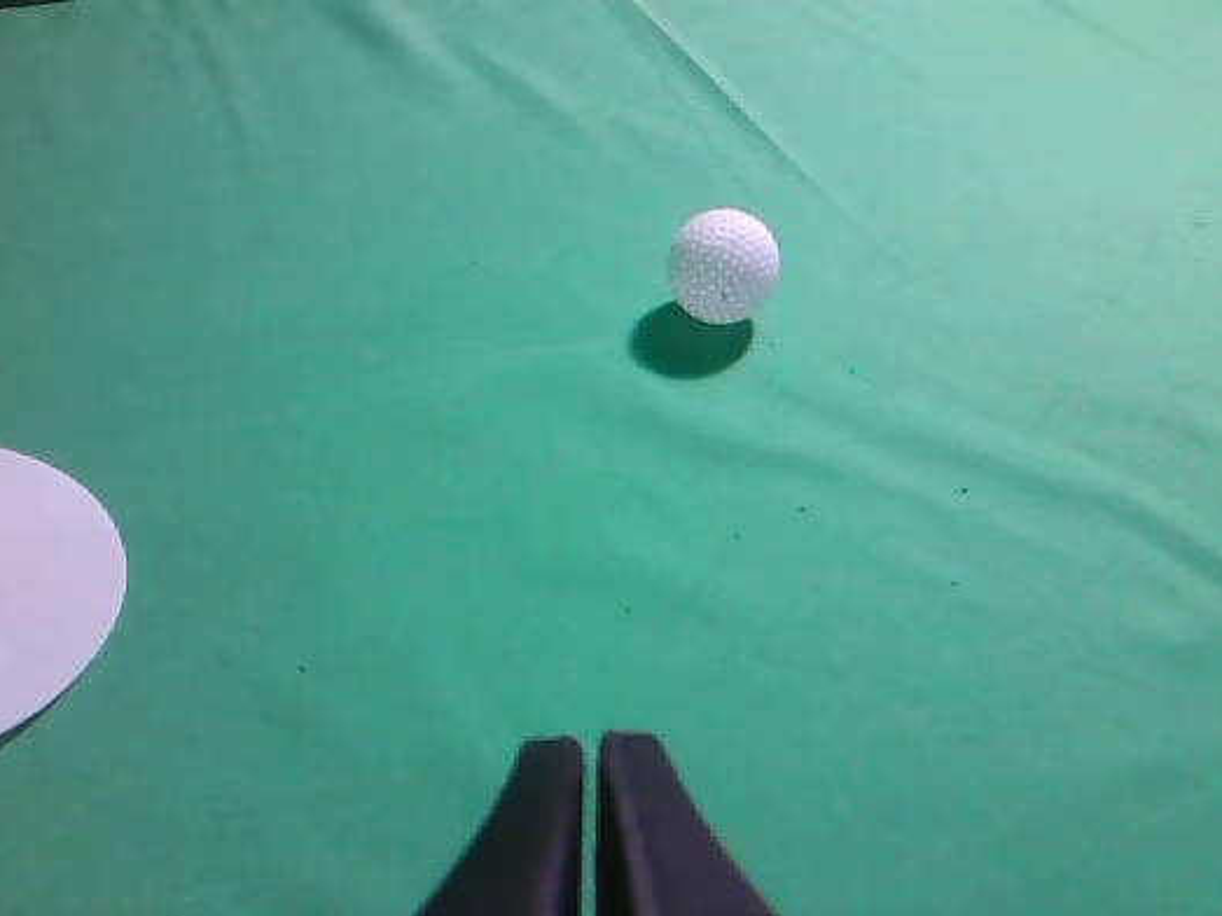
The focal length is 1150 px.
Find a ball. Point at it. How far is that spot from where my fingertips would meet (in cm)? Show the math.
Where the fingertips would meet: at (598, 824), depth ≈ 12.0 cm
Ball: at (725, 255), depth ≈ 39.0 cm
Ahead = object depth - fingertip depth = 39.0 - 12.0 = 27.0 cm
Right of the fingertips ≈ 4.8 cm
Down from the fingertips ≈ -12.2 cm
Distance = sqrt(ahead^2 + right^2 + down^2) = sqrt(27.0^2 + 4.8^2 + (-12.2)^2) = 30.0 cm
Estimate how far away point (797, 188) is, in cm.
48.9
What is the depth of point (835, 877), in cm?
27.0
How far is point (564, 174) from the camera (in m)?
0.49
